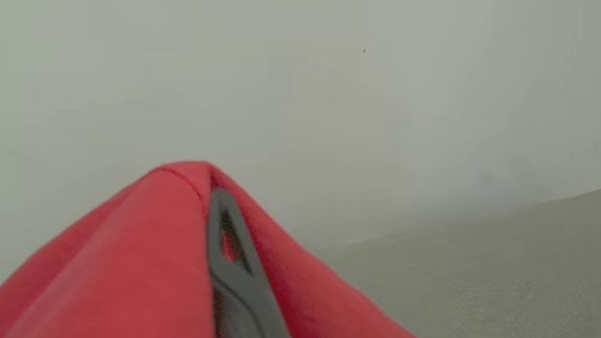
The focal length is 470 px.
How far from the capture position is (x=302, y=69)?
69.2 cm

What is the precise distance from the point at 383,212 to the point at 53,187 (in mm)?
560

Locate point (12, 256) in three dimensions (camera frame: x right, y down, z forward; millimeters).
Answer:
(-397, 123, 576)

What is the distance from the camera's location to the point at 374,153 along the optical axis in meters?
0.808

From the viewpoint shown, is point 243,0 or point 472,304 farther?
point 243,0

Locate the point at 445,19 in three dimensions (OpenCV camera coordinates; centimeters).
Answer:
(22.1, -23.4, 77.6)

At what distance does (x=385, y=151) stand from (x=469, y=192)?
0.228m

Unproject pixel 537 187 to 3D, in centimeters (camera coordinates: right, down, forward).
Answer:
(47.2, 3.9, 103.7)

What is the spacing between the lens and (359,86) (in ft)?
2.451

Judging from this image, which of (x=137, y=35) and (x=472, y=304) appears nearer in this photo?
(x=472, y=304)

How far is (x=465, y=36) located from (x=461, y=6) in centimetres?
5.1

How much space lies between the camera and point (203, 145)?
0.659 meters

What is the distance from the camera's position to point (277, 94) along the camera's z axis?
0.687 metres

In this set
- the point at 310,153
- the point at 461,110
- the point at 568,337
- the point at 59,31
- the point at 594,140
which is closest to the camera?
the point at 568,337

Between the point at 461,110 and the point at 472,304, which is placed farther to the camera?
the point at 461,110

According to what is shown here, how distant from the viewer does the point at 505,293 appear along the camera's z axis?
0.455m

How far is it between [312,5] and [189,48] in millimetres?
186

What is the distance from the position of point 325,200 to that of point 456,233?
26.8 cm

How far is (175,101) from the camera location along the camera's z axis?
0.619m

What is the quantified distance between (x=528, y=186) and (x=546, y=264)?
0.562 meters

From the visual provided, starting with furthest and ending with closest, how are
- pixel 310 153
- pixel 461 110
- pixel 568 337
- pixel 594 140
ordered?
pixel 594 140
pixel 461 110
pixel 310 153
pixel 568 337

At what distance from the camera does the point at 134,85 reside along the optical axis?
583 millimetres

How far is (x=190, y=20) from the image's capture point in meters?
0.591
